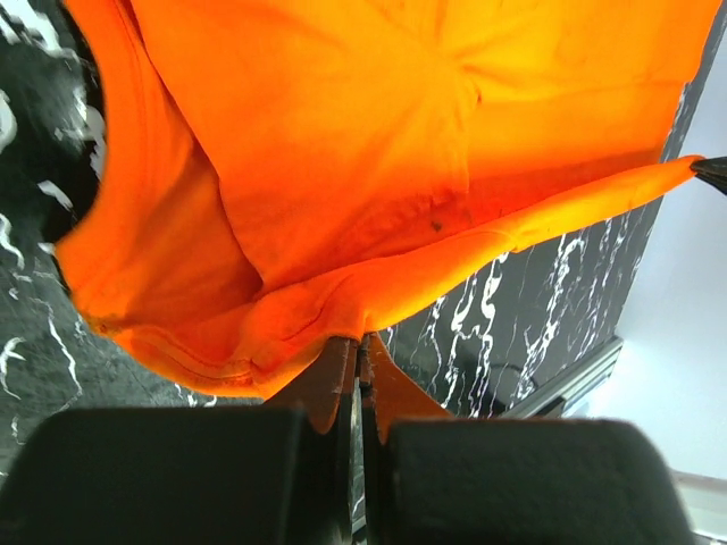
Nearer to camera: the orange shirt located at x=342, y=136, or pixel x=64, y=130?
pixel x=64, y=130

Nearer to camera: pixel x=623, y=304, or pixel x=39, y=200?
pixel x=39, y=200

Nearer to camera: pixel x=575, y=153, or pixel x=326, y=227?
pixel x=326, y=227

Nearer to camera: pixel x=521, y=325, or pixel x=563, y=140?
pixel x=563, y=140

